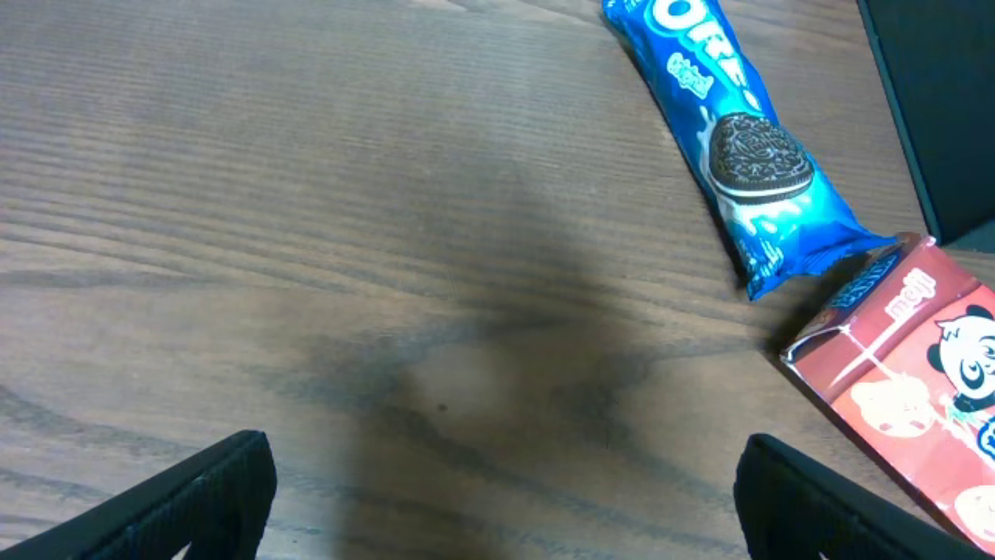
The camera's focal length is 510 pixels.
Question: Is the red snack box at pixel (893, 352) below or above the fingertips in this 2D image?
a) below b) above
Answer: b

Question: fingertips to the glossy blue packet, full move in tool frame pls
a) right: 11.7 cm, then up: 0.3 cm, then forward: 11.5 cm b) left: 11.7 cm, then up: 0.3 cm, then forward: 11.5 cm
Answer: a

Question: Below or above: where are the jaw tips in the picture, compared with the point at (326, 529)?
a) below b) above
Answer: b

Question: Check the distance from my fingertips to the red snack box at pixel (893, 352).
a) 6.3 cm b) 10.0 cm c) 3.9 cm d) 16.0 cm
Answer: d

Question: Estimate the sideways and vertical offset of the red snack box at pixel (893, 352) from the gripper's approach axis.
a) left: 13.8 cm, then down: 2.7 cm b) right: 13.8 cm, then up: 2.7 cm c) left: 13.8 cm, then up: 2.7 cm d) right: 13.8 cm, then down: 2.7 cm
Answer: d

